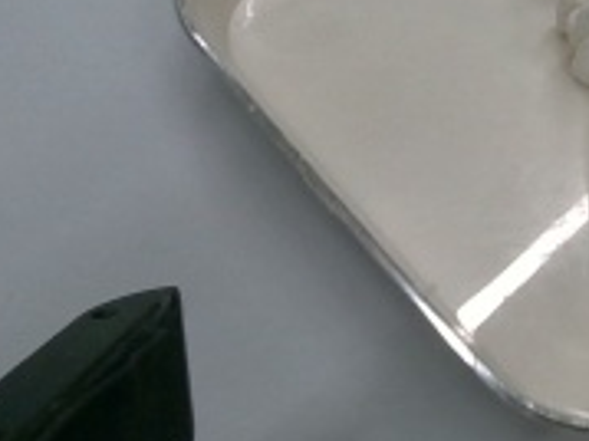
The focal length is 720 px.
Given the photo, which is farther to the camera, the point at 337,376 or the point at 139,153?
the point at 139,153

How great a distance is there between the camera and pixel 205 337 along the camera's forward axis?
14.7cm

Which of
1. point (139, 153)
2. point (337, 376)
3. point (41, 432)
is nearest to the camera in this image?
point (41, 432)

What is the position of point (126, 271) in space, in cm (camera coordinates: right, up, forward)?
(-3.4, -1.1, 15.6)

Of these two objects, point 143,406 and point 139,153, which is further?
point 139,153

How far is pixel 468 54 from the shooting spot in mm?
173

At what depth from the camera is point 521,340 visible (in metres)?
0.138

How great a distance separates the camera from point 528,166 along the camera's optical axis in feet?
0.515

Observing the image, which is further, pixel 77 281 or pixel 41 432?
pixel 77 281

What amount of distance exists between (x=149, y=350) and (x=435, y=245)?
82 millimetres

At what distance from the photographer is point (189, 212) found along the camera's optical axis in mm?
162

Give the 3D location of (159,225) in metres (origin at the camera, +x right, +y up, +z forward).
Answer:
(-0.028, -0.001, 0.161)

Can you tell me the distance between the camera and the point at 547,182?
0.507 feet

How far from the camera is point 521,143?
160mm

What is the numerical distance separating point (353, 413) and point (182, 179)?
6.5 cm

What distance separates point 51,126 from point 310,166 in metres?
0.067

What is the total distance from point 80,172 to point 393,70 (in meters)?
0.075

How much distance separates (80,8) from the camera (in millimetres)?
193

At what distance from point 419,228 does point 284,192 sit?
0.102ft

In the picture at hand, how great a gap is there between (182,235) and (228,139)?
2.6 cm

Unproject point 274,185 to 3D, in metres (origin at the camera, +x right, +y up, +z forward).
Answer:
(-0.004, 0.007, 0.163)

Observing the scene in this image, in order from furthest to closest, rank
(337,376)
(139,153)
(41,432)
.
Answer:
(139,153)
(337,376)
(41,432)

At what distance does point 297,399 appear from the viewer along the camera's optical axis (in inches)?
5.48
